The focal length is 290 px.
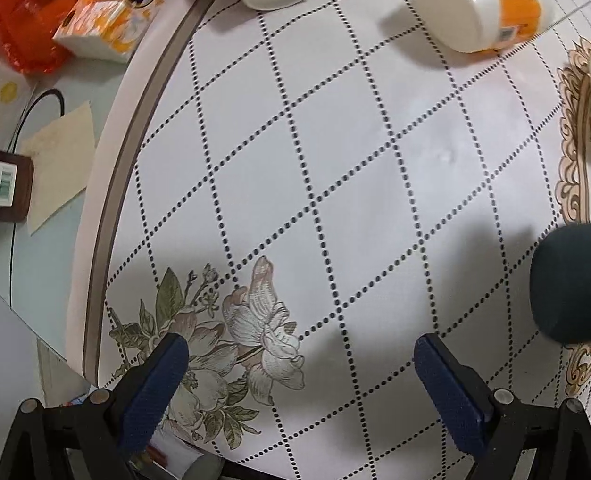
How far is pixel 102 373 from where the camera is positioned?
0.223 meters

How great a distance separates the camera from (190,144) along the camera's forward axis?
0.210 metres

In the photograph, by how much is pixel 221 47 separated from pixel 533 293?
33.0 centimetres

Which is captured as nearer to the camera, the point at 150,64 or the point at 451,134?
the point at 451,134

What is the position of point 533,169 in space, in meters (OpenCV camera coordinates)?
(0.195, -0.061, 0.174)

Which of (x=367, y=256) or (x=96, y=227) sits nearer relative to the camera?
(x=367, y=256)

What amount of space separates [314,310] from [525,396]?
21.9 centimetres

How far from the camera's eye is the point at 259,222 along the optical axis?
203 millimetres

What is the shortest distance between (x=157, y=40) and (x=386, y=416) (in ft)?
1.251

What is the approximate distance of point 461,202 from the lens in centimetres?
18.4

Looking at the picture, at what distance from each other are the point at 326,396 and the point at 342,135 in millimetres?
193

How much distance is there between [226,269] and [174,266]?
0.044 metres

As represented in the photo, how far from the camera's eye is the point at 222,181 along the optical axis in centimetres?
20.7

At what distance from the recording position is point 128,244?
218mm

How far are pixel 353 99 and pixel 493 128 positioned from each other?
0.380 feet

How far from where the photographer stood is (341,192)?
196mm

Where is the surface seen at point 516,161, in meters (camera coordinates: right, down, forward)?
(0.176, -0.065, 0.177)

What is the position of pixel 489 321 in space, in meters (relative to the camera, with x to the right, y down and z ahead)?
(0.149, 0.062, 0.181)

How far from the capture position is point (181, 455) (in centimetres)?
55.3

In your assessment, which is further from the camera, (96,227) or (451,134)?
(96,227)

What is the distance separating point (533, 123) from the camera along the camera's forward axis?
0.172 m
